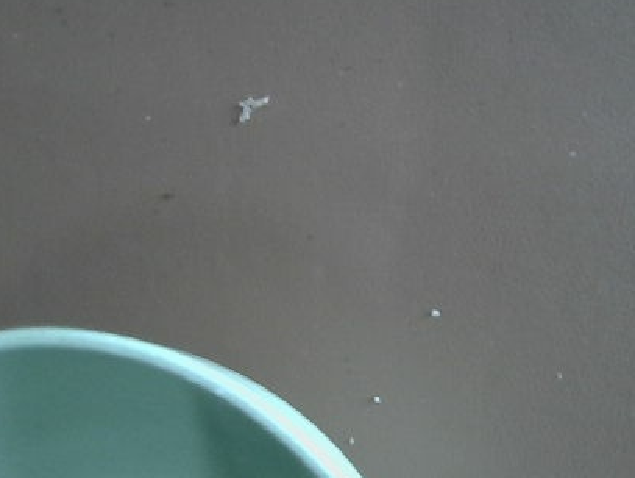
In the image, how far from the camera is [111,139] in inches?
7.34

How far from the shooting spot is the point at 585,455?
156mm

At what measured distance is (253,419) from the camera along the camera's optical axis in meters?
0.15

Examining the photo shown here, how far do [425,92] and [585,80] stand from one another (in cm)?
3.6

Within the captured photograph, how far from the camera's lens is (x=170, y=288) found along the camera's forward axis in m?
0.18

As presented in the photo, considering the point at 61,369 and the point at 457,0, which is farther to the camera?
the point at 457,0

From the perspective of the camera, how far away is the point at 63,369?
0.14m

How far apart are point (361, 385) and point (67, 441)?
0.216ft

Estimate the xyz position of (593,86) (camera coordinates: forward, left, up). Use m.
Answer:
(0.159, -0.062, 0.034)

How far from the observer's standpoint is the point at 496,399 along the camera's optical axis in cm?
16.1

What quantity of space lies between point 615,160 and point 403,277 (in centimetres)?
5.4

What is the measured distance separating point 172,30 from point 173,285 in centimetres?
6.3

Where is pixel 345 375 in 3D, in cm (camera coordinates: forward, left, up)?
(16.9, -0.7, -3.2)

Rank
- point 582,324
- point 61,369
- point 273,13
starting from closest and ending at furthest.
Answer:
point 61,369 < point 582,324 < point 273,13

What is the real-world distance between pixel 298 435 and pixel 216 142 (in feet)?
0.26

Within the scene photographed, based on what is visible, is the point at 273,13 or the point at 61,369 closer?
the point at 61,369

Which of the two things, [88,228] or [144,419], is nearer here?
[144,419]

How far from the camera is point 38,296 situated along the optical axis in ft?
0.62

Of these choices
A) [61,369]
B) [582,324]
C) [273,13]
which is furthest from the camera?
[273,13]

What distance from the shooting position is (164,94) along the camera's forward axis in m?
0.18

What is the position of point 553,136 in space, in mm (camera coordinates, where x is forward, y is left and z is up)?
(161, -53, 23)

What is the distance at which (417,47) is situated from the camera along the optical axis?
16.9 cm

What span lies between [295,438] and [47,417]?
5.5 centimetres
